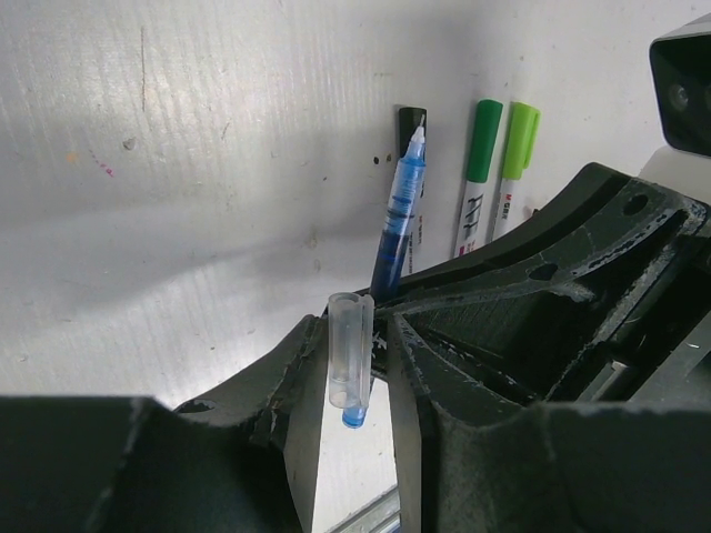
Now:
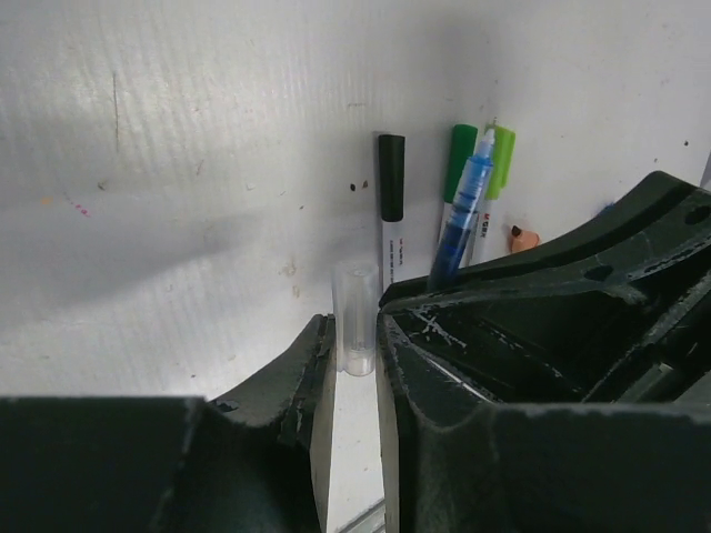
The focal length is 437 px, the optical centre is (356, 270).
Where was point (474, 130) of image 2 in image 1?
[500, 106]
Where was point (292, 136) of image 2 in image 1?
[318, 103]
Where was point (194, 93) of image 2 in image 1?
[222, 53]
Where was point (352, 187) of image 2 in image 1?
[376, 160]
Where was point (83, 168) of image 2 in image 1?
[109, 125]
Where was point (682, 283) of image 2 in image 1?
moved
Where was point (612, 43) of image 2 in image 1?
[639, 24]
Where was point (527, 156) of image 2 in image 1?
[549, 137]
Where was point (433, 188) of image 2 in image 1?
[457, 163]
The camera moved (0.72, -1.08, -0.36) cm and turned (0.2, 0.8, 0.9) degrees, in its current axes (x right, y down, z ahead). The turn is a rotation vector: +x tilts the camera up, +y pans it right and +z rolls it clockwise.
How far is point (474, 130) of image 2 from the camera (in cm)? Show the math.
In image 1: (500, 106)
Lens distortion: small
Without the rotation = (500, 106) rotated by (-0.2, -0.8, -0.9) degrees = (491, 106)
Parallax in y = 106 − 130 = -24 px
Pixels from centre = 106 − 270 = -164 px
Depth = (focal length × move down − pixels from centre × move ahead) / parallax = (437 × (-1.08) − (-164) × (-0.36)) / (-24) = (-471.96 − 59.04) / (-24) = -531 / (-24) = 22.1 cm
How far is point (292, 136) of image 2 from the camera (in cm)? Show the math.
In image 1: (318, 103)
Lens distortion: small
Without the rotation = (318, 103) rotated by (-0.2, -0.8, -0.9) degrees = (309, 105)
Parallax in y = 105 − 136 = -31 px
Pixels from centre = 105 − 270 = -165 px
Depth = (focal length × move down − pixels from centre × move ahead) / parallax = (437 × (-1.08) − (-165) × (-0.36)) / (-31) = (-471.96 − 59.4) / (-31) = -531.36 / (-31) = 17.1 cm
